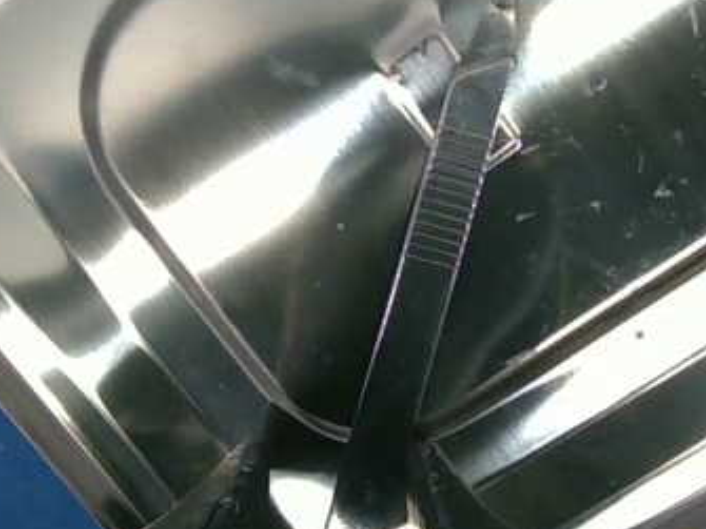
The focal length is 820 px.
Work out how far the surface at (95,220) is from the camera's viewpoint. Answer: 14.5 cm, roughly.
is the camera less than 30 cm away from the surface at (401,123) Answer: yes
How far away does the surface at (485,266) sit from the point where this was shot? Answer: Around 13.7 cm.
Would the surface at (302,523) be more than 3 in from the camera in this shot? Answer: yes
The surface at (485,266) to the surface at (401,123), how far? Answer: It's about 2.7 cm.
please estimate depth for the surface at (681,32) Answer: It's 12.7 cm away.
